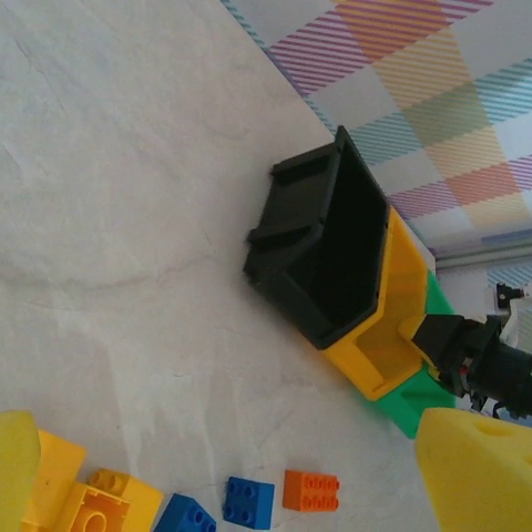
Q1. how much do we translate the arm in the plane normal to the approach direction to target the orange brick at pixel 309,492
Measure in cm. Digits only. Positive means right and up.
A1. [7.8, -28.1]

Q2. Quick one: in the hand's frame, is the blue brick at pixel 247,504 up or down from the tool line, and how far? Measure in cm. Digits only. Positive means up.
A2. -22.8

Q3. does the gripper need to shift right to line up with the blue brick at pixel 247,504
Write 1 for yes and 0 for no.
A3. 1

Q4. Guess how far the blue brick at pixel 247,504 is from the lens. Measure in cm. Digits only.
A4. 32.3

Q5. Quick check: fingertips to the orange brick at pixel 309,492, along the approach axis, how far? Measure in cm. Digits only.
A5. 19.3

